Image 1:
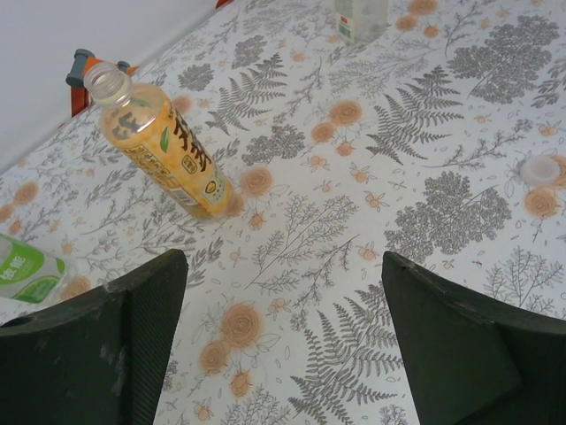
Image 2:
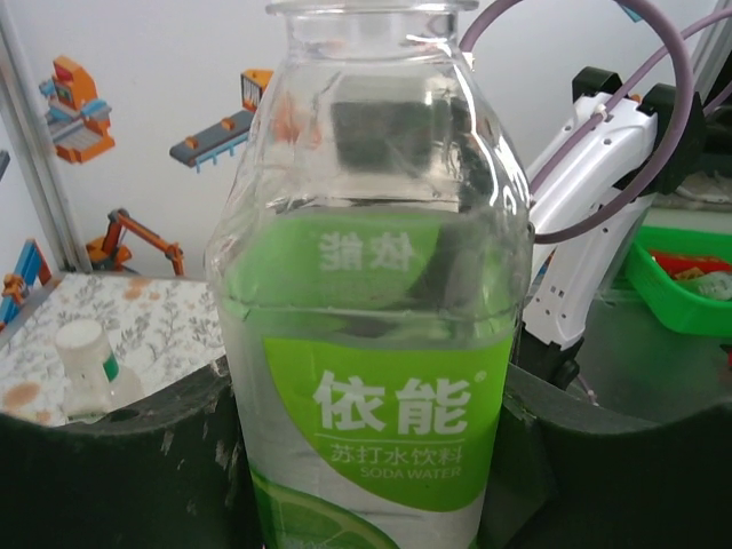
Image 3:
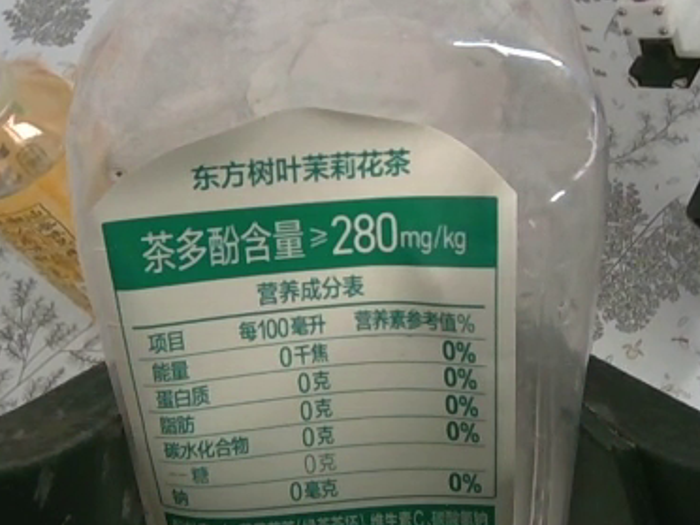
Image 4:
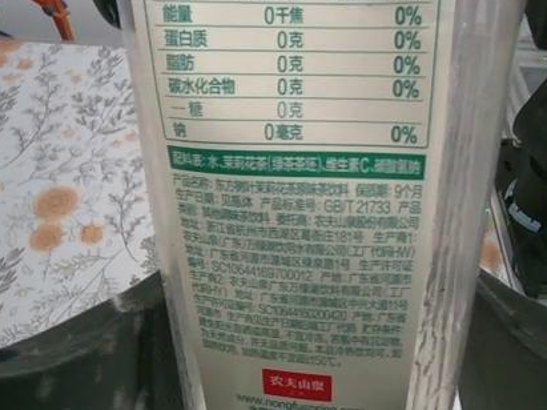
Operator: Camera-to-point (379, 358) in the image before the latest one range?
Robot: 7.8 centimeters from the camera.
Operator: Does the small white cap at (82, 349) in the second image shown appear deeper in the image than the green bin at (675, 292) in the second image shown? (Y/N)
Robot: N
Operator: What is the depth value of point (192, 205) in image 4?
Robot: The depth is 8.0 centimeters.
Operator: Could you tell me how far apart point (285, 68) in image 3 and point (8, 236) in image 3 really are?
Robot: About 25.3 centimeters apart.
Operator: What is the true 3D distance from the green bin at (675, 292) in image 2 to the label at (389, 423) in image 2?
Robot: That's roughly 86.4 centimeters.
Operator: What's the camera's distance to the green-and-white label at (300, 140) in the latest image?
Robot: That's 7.2 centimeters.
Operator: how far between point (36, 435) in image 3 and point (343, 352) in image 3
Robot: My estimate is 3.4 centimeters.
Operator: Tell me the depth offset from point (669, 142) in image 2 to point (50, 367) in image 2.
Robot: About 28.3 centimeters.
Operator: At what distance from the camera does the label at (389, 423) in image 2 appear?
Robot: The depth is 7.4 centimeters.
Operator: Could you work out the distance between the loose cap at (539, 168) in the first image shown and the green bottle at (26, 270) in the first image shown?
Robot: They're about 54.9 centimeters apart.
